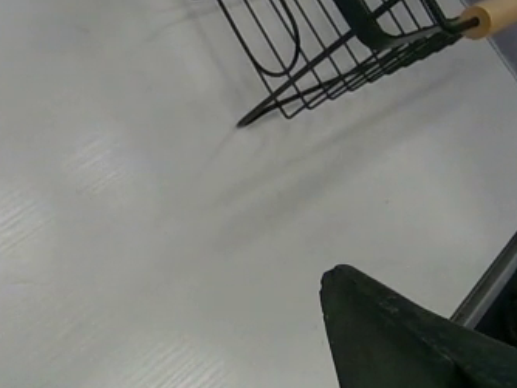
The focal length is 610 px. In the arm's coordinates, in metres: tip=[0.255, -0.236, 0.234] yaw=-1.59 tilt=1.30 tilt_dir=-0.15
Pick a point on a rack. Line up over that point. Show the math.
Rack: pixel (338, 5)
Where the gripper would land: (2, 371)
Error right in the picture ≈ 0.136 m
Error up in the picture ≈ 0.185 m
Picture right, in the arm's axes = (cos(yaw), sin(yaw)) = (cos(-1.59), sin(-1.59)) = (-0.019, -1.000)
Picture up, in the arm's axes = (-sin(yaw), cos(yaw)) = (1.000, -0.019)
Move = error right · picture right + error up · picture up = 0.136 · (-0.019, -1.000) + 0.185 · (1.000, -0.019) = (0.182, -0.140) m
Goal = tip + move = (0.255, -0.236) + (0.182, -0.140) = (0.437, -0.376) m
Length of the move = √(0.182² + (-0.140)²) = 0.230 m
Lined up before moving (within 0.02 m)? 0.230 ≥ 0.02, so no
